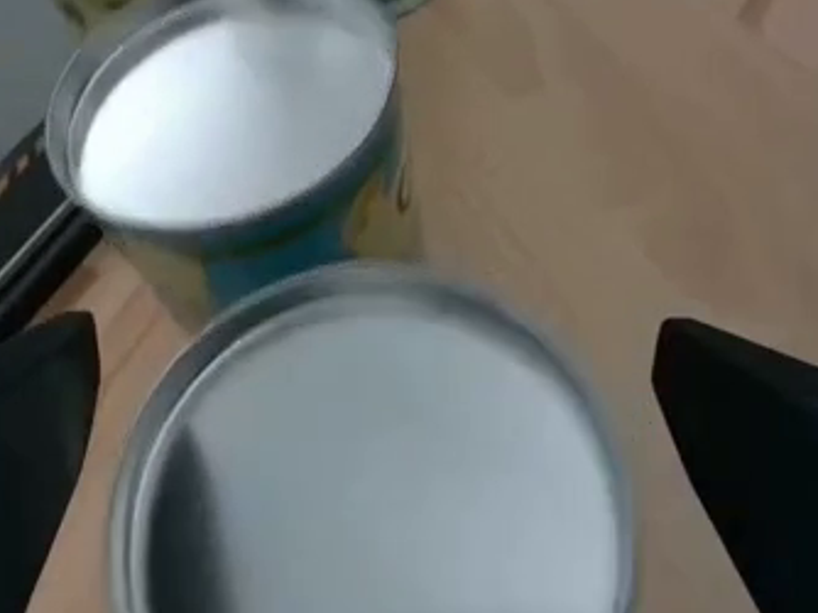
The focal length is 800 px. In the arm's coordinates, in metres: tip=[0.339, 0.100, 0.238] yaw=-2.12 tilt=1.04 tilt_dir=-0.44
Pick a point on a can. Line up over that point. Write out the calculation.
Can: at (371, 459)
Spot straight below the gripper: (399, 371)
Gap right in the picture ≈ -0.005 m
Gap up in the picture ≈ -0.013 m
Picture right, in the arm's axes = (cos(yaw), sin(yaw)) = (cos(-2.12), sin(-2.12)) = (-0.522, -0.853)
Picture up, in the arm's axes = (-sin(yaw), cos(yaw)) = (0.853, -0.522)
Move = gap right × picture right + gap up × picture up = -0.005 × (-0.522, -0.853) + (-0.013) × (0.853, -0.522) = (-0.008, 0.011) m
New position = tip + move = (0.339, 0.100) + (-0.008, 0.011) = (0.331, 0.111) m
Distance to move = √((-0.008)² + 0.011²) = 0.014 m
Lined up already (within 0.02 m)? 0.014 < 0.02, so yes
